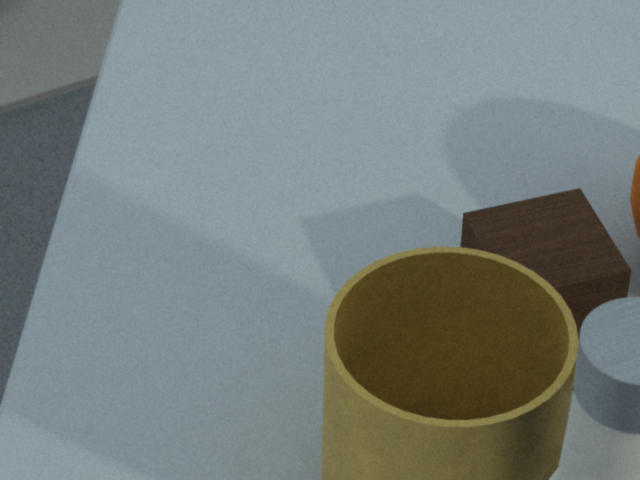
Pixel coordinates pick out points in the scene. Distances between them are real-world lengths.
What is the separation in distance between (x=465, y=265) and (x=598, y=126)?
203 millimetres

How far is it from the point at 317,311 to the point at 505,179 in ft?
0.37

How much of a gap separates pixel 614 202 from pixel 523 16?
0.427 ft

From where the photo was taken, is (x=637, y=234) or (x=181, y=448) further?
(x=637, y=234)

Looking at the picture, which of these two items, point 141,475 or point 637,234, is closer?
point 141,475

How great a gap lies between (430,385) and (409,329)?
0.03m

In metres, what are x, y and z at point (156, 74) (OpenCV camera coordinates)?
(-0.072, -0.073, 0.974)

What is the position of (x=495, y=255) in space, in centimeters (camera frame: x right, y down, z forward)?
(6.1, 0.5, 76.6)

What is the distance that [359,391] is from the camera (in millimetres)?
718

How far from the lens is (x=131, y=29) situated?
1.00 meters

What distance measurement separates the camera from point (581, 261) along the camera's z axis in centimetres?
82.0

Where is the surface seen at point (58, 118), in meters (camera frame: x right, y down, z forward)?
(-0.262, -0.122, 2.210)

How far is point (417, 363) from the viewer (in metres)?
0.80

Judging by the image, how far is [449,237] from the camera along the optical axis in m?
0.90

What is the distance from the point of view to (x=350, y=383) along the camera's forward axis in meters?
0.72

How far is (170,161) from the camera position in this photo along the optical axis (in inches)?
36.66

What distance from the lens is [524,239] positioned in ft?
2.72

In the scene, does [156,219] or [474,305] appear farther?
[156,219]

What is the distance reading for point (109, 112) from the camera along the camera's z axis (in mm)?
954

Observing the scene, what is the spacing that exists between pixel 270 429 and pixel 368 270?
92 mm

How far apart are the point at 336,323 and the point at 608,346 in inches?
8.92
